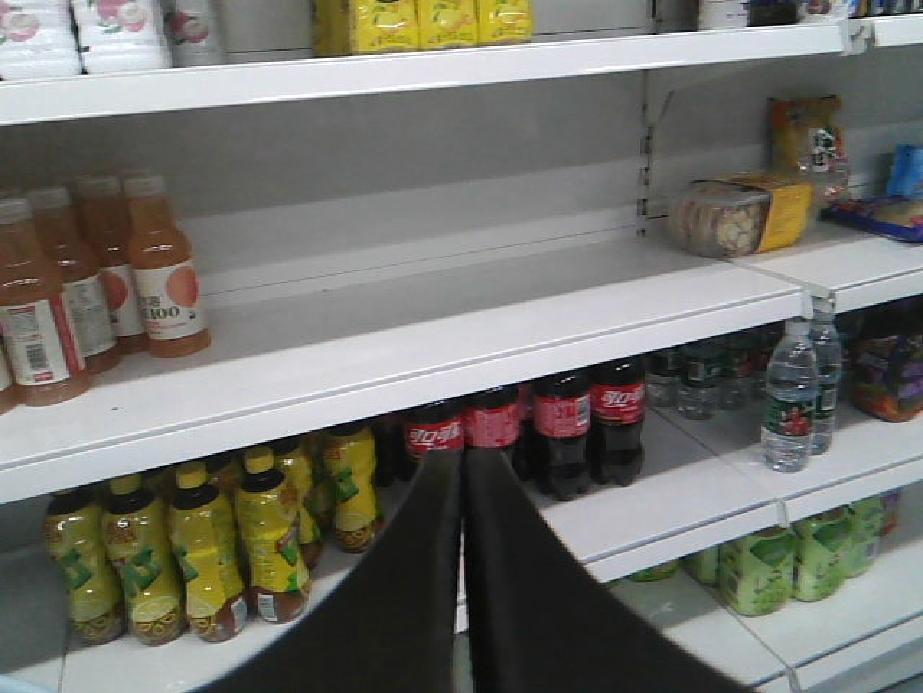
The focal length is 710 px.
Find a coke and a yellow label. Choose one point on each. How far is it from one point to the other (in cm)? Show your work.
Coke: pixel (616, 390), depth ≈ 95.7 cm
Yellow label: pixel (508, 22), depth ≈ 73.2 cm
Offset in the image plane ≈ 42.8 cm
Depth offset = 95.7 - 73.2 = 22.5 cm
Straight-line distance = sqrt(offset in the image plane^2 + depth offset^2) = sqrt(42.8^2 + 22.5^2) = 48.4 cm
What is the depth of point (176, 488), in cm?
75.4
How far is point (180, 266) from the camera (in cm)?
78.0
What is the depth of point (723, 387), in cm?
118.8
